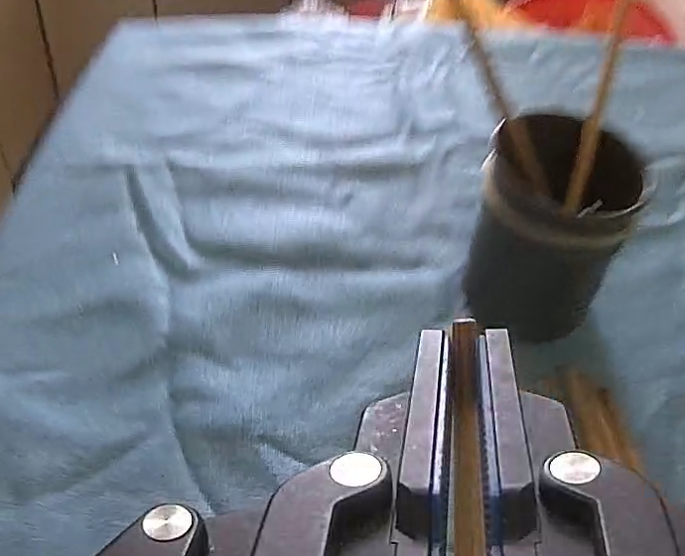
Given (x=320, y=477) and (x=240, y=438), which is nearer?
(x=320, y=477)

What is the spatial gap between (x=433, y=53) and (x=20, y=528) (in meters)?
0.50

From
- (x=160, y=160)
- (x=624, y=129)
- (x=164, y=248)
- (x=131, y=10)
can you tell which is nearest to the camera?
(x=164, y=248)

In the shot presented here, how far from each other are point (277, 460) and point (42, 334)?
0.16 m

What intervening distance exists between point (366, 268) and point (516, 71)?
276mm

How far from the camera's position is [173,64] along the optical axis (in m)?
0.52

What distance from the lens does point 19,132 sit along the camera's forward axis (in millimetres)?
1453

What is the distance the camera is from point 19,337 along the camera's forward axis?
32.0 centimetres

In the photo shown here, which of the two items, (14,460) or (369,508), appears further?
(14,460)

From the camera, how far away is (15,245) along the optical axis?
1.200 ft

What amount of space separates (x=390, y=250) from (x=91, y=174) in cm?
22.4

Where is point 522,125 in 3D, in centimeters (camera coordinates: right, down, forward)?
(9.0, -7.7, 29.2)

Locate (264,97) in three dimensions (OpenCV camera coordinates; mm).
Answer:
(-66, -144, 481)

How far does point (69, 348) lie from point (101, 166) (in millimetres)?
158

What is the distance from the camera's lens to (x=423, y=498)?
7.7 cm

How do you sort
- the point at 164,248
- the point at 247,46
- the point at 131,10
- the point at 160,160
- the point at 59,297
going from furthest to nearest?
the point at 131,10, the point at 247,46, the point at 160,160, the point at 164,248, the point at 59,297

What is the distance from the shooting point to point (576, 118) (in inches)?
11.58

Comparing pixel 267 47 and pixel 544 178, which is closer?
pixel 544 178

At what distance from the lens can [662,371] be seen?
30.8 centimetres

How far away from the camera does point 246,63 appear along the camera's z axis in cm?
51.6

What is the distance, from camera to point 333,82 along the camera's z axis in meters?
0.50

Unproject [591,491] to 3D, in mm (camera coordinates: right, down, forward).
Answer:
(30, 29, 71)

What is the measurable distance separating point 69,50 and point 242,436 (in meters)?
1.63
